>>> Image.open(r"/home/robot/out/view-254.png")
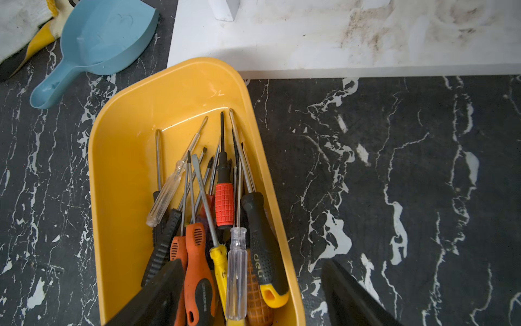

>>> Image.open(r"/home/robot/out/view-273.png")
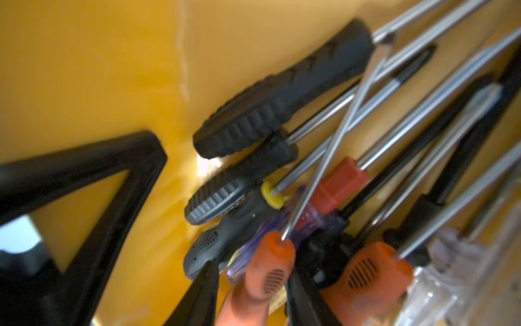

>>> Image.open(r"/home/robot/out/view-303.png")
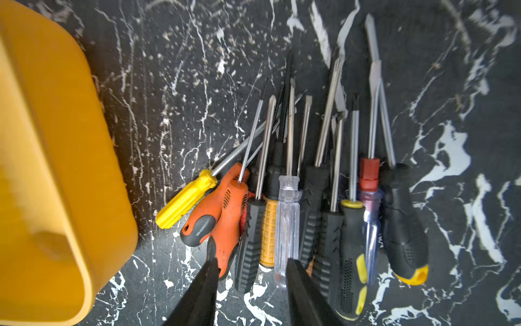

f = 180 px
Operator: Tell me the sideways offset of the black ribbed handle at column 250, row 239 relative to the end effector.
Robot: Left 0.003 m
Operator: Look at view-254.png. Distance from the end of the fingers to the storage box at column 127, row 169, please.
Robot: 0.188 m
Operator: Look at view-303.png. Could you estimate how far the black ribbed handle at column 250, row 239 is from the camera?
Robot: 0.140 m
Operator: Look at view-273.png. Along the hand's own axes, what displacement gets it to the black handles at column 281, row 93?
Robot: Right 0.010 m, up 0.080 m, forward 0.009 m
